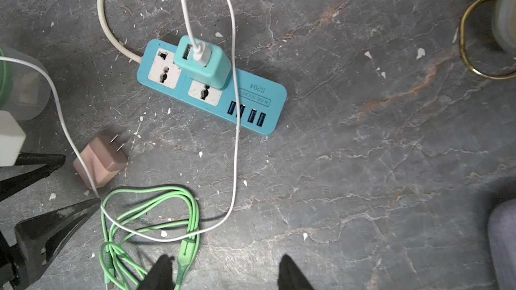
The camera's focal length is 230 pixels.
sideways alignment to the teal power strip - 3cm to the right
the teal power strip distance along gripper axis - 15cm
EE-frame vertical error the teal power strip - 2cm up
